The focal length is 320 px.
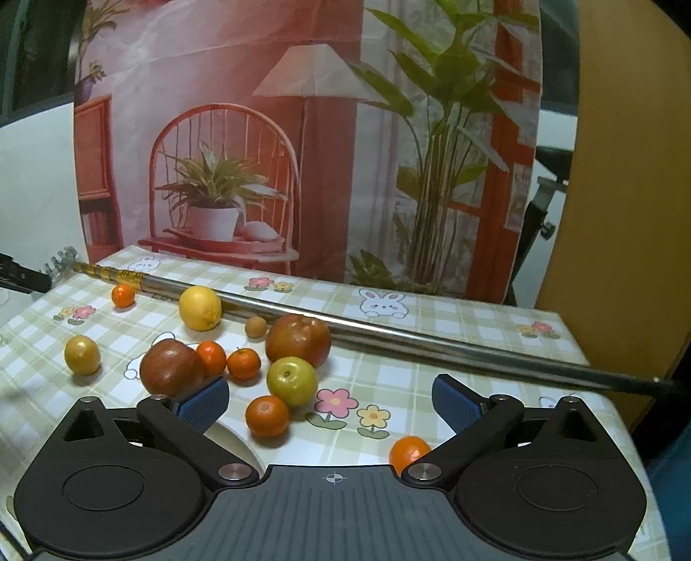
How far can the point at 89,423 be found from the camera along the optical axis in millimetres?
70

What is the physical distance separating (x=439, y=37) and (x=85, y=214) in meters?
1.056

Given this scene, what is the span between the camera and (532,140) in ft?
1.684

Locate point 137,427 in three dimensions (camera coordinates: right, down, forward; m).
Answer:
(-0.056, 0.036, 0.076)

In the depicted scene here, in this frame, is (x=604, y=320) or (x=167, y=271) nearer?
(x=604, y=320)

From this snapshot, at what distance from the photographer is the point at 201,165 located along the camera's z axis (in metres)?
0.662

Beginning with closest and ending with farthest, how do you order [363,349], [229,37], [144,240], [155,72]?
[363,349], [229,37], [155,72], [144,240]

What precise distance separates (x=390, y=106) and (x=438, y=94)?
0.102 meters

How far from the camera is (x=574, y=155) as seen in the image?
0.388 m

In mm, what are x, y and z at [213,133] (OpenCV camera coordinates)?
(-265, -379, 622)

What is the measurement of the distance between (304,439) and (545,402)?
0.870 ft

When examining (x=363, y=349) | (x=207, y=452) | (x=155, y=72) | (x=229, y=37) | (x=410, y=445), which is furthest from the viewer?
(x=155, y=72)

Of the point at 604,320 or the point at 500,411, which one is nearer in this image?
the point at 500,411

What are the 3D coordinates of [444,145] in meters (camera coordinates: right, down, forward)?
(0.225, -0.313, 0.564)

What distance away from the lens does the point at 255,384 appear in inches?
12.47

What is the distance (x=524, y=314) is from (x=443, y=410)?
0.458 metres

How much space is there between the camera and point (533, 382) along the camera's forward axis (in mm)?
325

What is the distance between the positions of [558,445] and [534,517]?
0.027 meters

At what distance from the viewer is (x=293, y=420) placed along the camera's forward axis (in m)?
0.280

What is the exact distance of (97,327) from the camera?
1.211ft

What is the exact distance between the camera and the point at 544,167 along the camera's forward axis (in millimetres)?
703

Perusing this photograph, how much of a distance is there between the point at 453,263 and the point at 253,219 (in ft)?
1.514

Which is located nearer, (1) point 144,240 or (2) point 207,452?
(2) point 207,452
